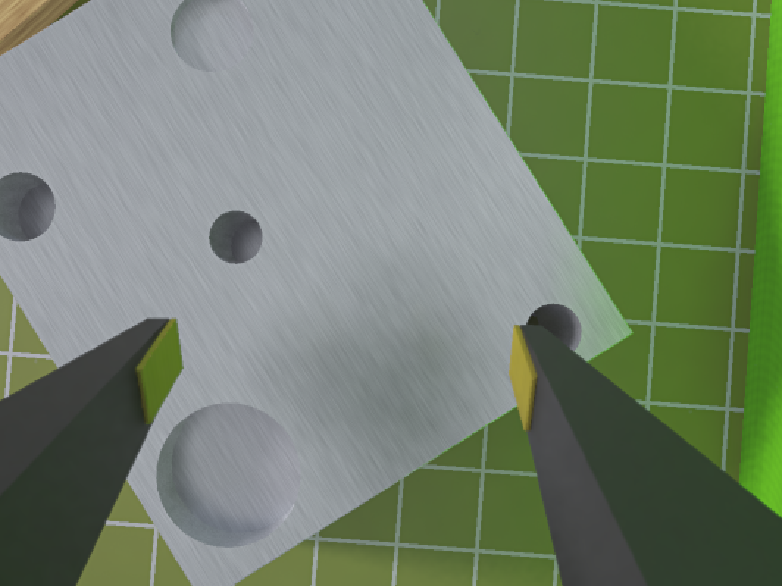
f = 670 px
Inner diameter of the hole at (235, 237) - 2cm
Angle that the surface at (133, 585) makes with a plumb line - 90°
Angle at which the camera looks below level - 88°
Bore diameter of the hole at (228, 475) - 5cm
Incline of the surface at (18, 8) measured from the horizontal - 0°
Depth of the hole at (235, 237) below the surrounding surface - 3cm
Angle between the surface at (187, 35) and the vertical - 90°
